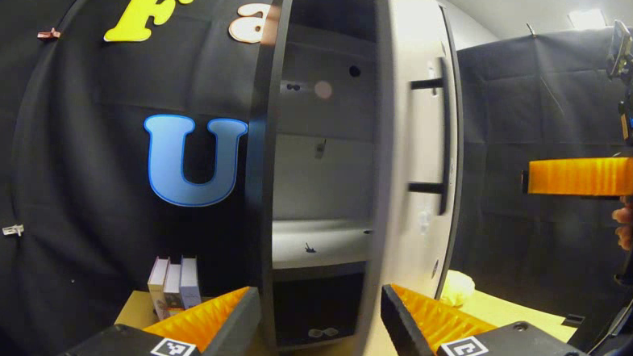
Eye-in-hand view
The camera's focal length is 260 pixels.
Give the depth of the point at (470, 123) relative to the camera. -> 1259 millimetres
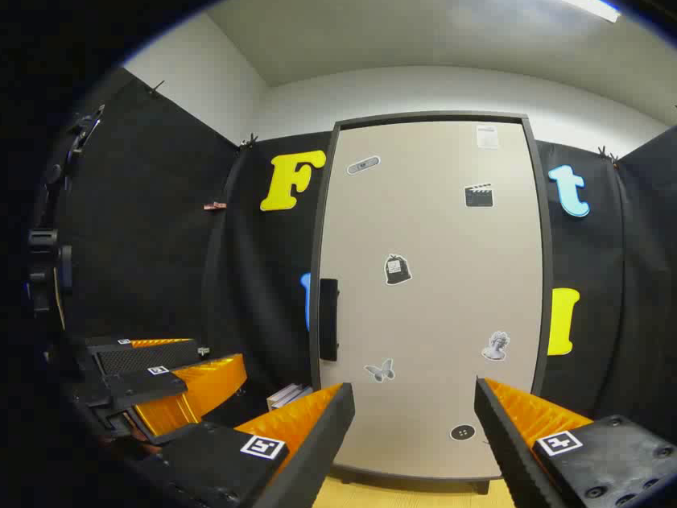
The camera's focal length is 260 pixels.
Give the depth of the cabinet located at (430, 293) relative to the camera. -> 354 millimetres
